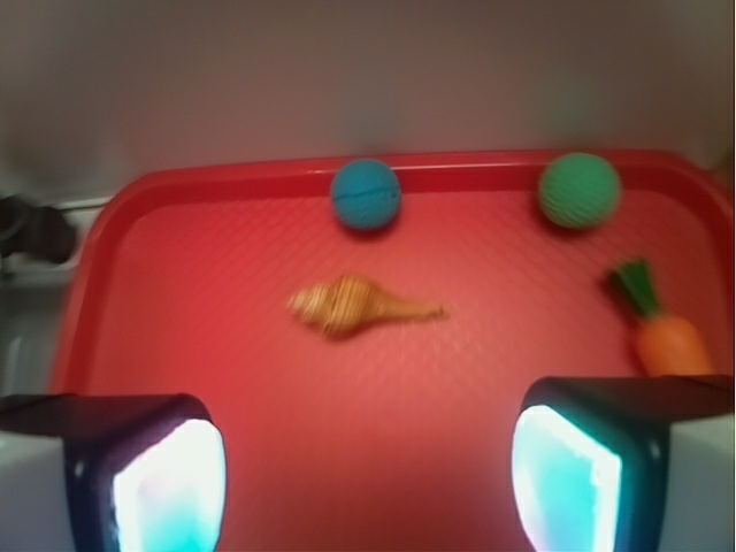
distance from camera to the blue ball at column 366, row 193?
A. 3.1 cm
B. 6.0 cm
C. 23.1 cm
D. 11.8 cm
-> C. 23.1 cm
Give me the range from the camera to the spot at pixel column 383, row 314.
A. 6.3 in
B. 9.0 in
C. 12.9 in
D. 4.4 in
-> B. 9.0 in
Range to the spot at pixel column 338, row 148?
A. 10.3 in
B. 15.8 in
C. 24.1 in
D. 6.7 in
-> A. 10.3 in
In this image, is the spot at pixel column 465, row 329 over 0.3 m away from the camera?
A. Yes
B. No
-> B. No
